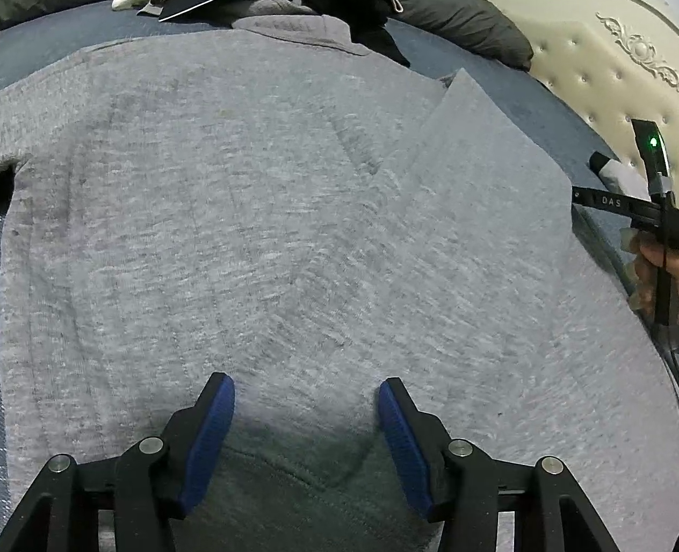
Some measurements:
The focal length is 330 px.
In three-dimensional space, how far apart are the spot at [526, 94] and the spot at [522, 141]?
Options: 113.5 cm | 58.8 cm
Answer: 58.8 cm
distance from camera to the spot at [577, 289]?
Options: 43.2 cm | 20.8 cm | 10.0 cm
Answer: 20.8 cm
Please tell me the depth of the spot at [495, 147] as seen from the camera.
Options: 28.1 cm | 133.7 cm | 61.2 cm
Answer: 28.1 cm
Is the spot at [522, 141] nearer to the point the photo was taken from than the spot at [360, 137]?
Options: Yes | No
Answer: No
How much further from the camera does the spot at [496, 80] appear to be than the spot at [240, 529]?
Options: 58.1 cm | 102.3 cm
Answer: 58.1 cm
